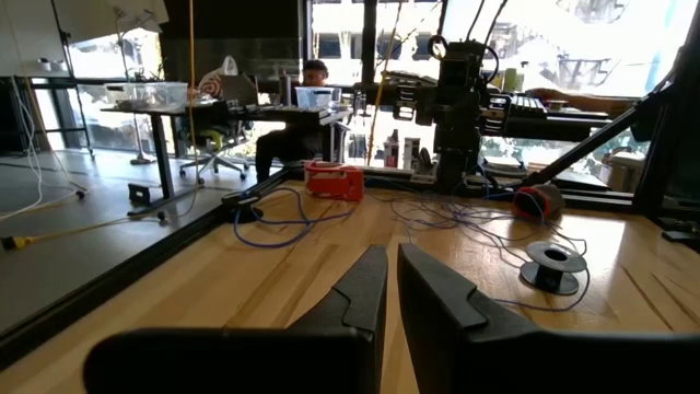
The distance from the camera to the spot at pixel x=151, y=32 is 4.15 meters.
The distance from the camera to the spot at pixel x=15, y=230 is 2.56 meters.
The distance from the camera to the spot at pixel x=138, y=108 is 2.55 meters.
